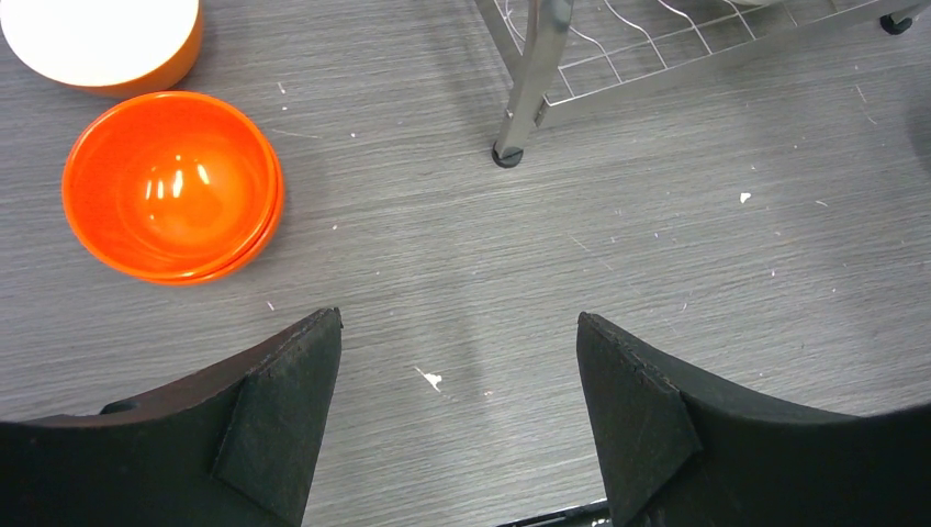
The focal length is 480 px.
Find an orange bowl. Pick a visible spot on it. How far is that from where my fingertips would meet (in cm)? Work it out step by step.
Where the fingertips would meet: pixel (457, 323), depth ≈ 14.9 cm
Orange bowl: pixel (169, 186), depth ≈ 28.9 cm
Ahead = object depth − fingertip depth = 28.9 − 14.9 = 14.0 cm
Right of the fingertips ≈ -17.9 cm
Down from the fingertips ≈ -6.7 cm
Distance = √(ahead² + right² + down²) = √(14.0² + (-17.9)² + (-6.7)²) = 23.7 cm
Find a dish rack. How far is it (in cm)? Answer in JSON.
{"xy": [593, 52], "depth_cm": 38.6}
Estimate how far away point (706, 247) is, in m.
0.358
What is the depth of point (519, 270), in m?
0.342
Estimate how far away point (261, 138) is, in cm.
27.8
